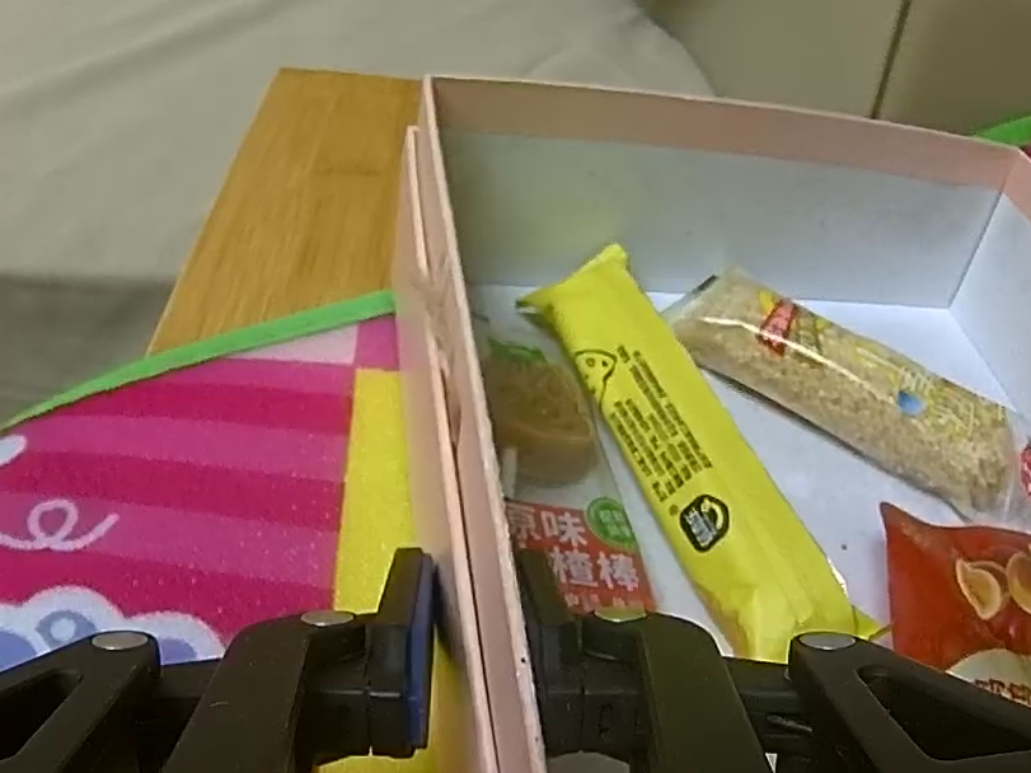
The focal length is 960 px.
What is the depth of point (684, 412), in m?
0.220
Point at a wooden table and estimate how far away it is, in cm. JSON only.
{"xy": [309, 193], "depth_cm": 33.6}
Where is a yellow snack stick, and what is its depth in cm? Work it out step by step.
Position in the image: (665, 435)
Endpoints: (646, 502), (743, 436)
Apparent span = sqrt((743 - 646)^2 + (502 - 436)^2) = 117 px
Actual span: about 2.7 cm
Distance from the camera = focal length * actual span / apparent span = 960 * 2.7 / 117 = 22.2 cm
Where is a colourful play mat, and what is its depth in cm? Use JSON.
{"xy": [157, 511], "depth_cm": 19.9}
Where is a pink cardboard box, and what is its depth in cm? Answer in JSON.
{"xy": [729, 130], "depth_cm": 25.6}
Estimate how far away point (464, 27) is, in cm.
65.7
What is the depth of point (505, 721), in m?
0.103
